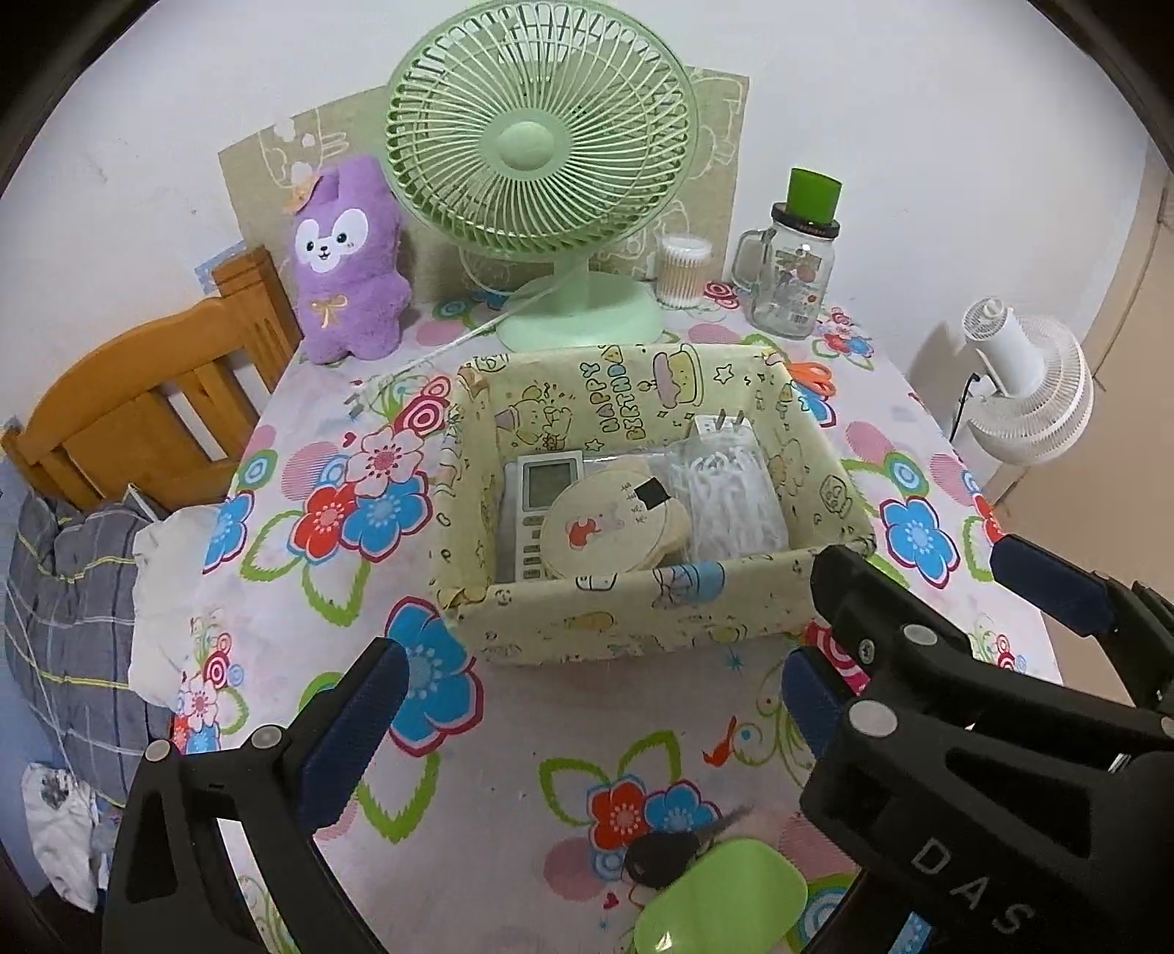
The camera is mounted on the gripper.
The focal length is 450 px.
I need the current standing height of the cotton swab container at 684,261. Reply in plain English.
Its top is 74 millimetres up.

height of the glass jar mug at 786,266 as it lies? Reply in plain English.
It stands 127 millimetres high.

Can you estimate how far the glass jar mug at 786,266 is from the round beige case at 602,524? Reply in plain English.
Around 344 millimetres, point to point.

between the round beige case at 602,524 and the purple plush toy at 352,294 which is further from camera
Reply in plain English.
The purple plush toy is the farther one.

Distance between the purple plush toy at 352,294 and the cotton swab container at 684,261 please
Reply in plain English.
I get 344 millimetres.

